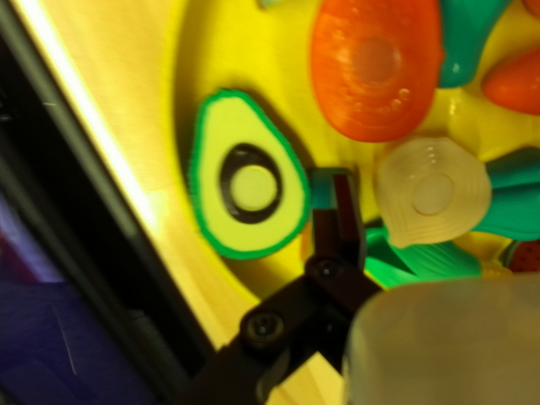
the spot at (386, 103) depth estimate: 14.3 cm
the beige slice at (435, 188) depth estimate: 16.2 cm
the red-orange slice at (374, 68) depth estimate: 13.7 cm
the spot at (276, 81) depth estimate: 16.5 cm
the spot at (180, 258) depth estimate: 19.9 cm
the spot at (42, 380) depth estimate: 27.3 cm
